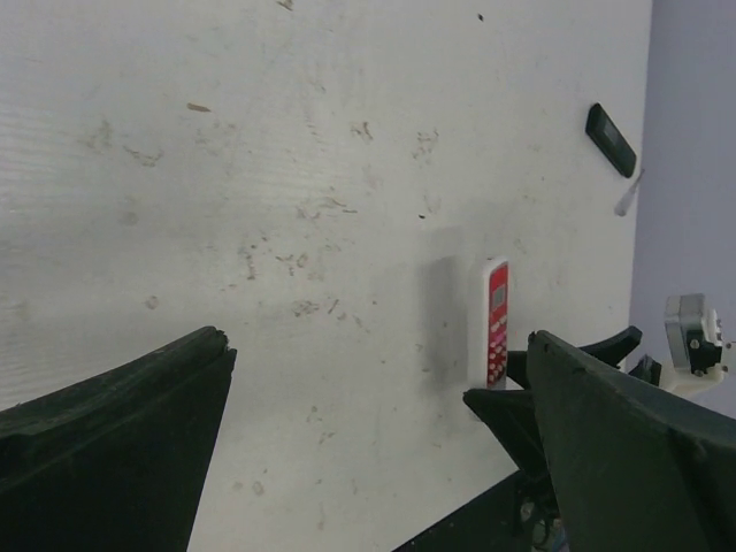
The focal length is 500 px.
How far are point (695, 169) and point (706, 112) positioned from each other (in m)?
0.086

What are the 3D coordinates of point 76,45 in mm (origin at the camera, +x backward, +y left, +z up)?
(-240, 137, 108)

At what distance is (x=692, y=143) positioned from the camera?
743 millimetres

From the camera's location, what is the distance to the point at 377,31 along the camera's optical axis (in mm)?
366

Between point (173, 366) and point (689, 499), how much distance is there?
100 mm

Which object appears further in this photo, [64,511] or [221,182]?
[221,182]

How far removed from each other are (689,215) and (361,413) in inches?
25.89

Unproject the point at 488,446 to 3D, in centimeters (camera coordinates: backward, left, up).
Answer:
(-52.2, -12.9, -18.2)

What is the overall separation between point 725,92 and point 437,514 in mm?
725

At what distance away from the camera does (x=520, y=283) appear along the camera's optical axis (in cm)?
53.6

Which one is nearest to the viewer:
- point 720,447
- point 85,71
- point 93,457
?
point 720,447

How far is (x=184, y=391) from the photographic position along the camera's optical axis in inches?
4.63

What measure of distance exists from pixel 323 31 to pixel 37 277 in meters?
0.227

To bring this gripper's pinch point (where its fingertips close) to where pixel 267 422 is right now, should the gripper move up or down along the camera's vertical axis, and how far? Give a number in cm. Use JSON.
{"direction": "down", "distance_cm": 7.8}

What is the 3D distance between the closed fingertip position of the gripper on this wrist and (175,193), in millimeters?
179

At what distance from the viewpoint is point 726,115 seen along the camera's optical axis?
710 mm

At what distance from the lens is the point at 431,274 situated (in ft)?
1.418

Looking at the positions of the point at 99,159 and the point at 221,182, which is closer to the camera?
the point at 99,159

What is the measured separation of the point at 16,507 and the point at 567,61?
25.02 inches

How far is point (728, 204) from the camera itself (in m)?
0.714

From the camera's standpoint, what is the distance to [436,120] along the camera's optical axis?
0.418 metres

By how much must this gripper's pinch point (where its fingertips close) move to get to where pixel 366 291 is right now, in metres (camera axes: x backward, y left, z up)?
(-0.232, 0.003, 0.007)

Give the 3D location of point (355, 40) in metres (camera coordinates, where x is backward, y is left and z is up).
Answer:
(-0.352, 0.008, 0.165)

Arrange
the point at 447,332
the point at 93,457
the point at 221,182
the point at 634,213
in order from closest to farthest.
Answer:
the point at 93,457
the point at 221,182
the point at 447,332
the point at 634,213

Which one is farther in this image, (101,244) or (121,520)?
(101,244)

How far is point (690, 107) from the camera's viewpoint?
0.744m

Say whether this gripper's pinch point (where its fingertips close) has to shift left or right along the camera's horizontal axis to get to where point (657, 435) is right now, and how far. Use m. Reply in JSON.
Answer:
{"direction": "right", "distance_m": 0.041}
